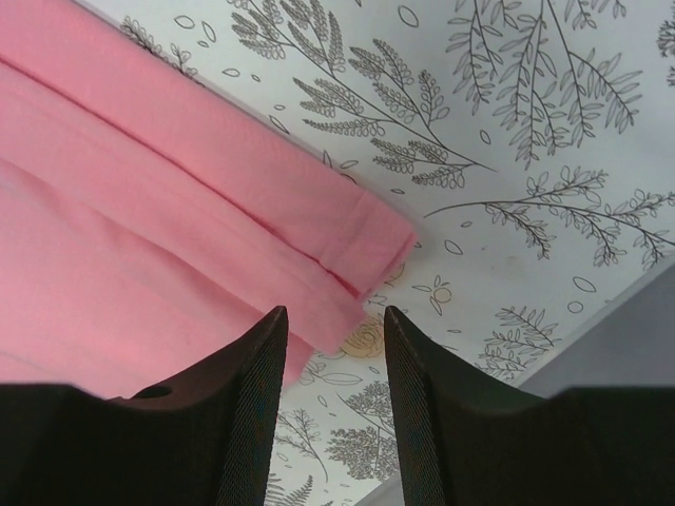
Give me the range from the camera to the point at (559, 100). Tell me briefly.
Somewhere near 5.3 inches.
What is the distance between the camera and the point at (506, 354)? Tell me briefly.
I'd say 7.5 inches.
What is the Euclidean distance between the point at (559, 100) and the point at (30, 324)? Tell me briefly.
That's roughly 10.7 inches.
Guess how far the point at (30, 324) is from the lens. Tell me briefly.
The depth is 8.8 inches.
Find the distance between the point at (130, 275) and the camera. Tell me briefly.
The depth is 7.7 inches.
Where along the depth axis is the point at (382, 370), counting from the camera? Tell me briefly.
Somewhere near 8.1 inches.
What is the Euclidean distance between the point at (506, 354) and the point at (130, 275)? Tell me briefly.
roughly 7.1 inches
What's the straight distance from the point at (382, 370) over to the point at (59, 131)? Tell me briefly.
It's about 6.9 inches.
